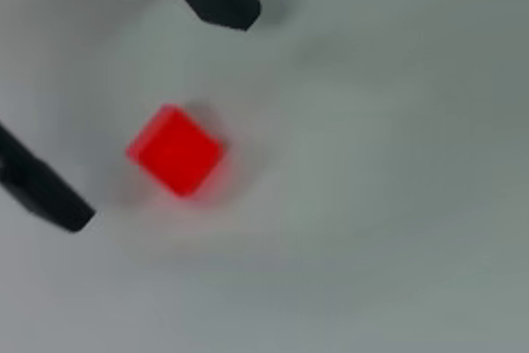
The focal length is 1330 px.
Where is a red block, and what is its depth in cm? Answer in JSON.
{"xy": [177, 151], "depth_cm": 31.3}
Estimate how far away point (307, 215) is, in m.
0.306
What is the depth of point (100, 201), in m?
0.327
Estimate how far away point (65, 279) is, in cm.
32.0
